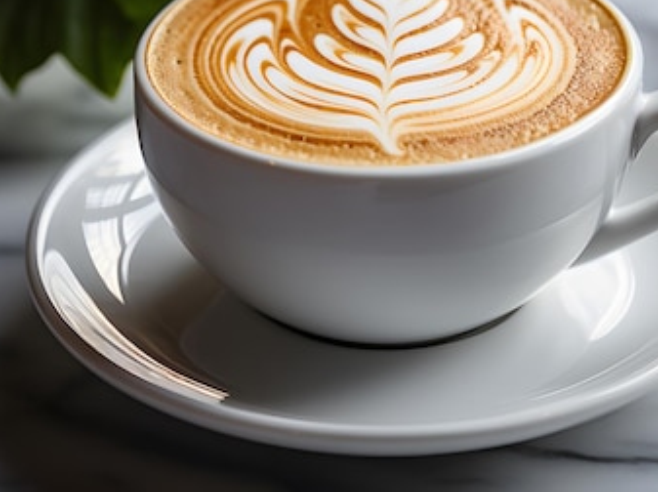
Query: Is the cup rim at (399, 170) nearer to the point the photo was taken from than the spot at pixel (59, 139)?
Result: Yes.
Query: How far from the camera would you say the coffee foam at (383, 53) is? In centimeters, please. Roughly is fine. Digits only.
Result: 48
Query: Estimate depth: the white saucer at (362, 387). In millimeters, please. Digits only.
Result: 457
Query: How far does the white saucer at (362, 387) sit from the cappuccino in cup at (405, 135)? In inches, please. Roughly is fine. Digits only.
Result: 2
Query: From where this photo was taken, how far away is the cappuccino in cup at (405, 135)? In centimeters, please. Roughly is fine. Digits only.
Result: 45
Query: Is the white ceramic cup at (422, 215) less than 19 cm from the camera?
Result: No.
